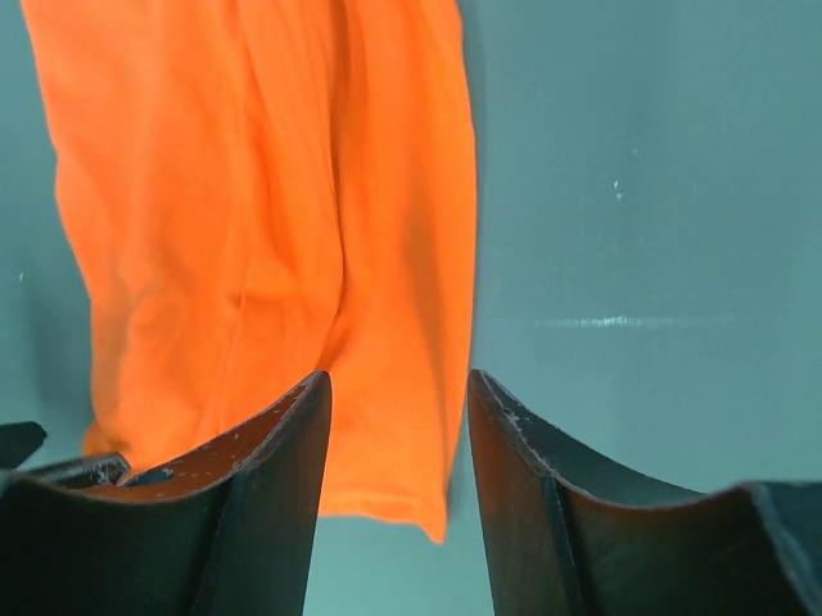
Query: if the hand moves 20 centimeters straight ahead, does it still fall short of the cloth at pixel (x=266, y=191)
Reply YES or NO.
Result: NO
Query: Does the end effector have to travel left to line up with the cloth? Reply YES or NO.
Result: YES
